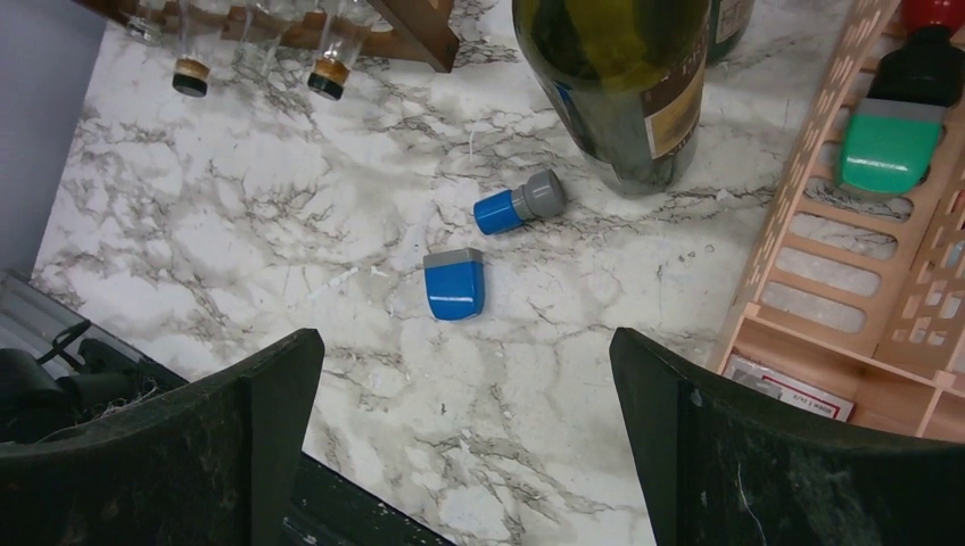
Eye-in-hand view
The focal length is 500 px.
gripper aperture needed for the small blue plastic cap at <497, 218>, in inches? No need to be exact.
1 inch.
Of the wine bottle at <615, 51> and the small blue plastic cap at <497, 218>, which is a longer way from the camera?
The small blue plastic cap.
Not the pixel distance, the real one: how far is the small blue plastic cap at <497, 218> from the wine bottle at <615, 51>, in inches? No need to be exact.
8 inches.
